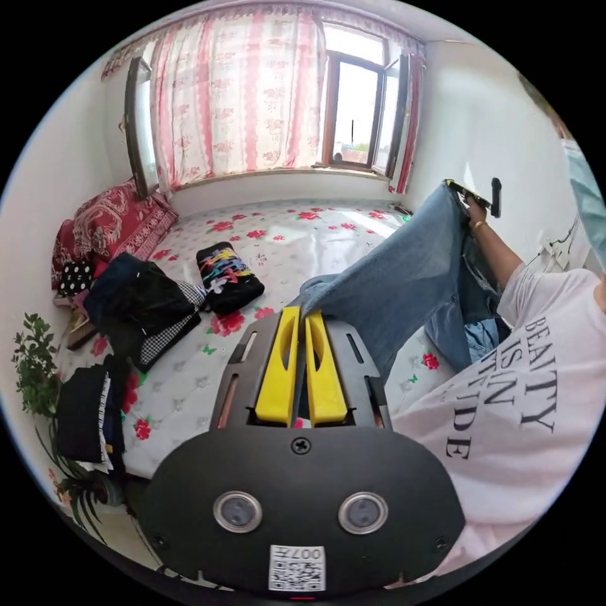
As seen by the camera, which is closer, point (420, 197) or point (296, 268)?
point (296, 268)

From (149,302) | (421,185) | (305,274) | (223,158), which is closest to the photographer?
(149,302)

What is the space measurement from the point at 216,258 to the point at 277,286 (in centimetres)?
39.5

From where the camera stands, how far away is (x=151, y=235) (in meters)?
1.192

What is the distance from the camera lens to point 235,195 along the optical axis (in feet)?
5.306

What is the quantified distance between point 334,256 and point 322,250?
97 mm

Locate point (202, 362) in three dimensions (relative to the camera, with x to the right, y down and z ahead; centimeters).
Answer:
(-40.0, 21.5, 60.9)

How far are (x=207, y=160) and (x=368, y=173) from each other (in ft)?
6.258

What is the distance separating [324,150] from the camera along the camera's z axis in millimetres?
1615

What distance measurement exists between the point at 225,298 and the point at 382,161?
99.32 inches

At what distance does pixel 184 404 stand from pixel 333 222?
171.2 cm

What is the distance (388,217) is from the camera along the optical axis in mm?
1849

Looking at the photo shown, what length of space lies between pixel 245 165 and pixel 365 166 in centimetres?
159.5

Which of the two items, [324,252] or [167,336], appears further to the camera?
[324,252]

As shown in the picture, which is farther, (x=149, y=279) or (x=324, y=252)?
(x=324, y=252)

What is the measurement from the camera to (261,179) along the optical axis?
5.130 feet

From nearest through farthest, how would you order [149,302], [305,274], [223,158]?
[149,302] < [305,274] < [223,158]

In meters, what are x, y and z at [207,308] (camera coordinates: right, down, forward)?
(-0.466, 0.003, 0.785)

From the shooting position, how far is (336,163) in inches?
70.77

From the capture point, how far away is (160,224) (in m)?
1.294

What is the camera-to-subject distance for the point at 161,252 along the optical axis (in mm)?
1164

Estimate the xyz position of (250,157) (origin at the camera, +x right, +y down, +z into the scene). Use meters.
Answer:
(-0.564, -1.563, 1.404)

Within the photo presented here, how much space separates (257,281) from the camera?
84.2 centimetres
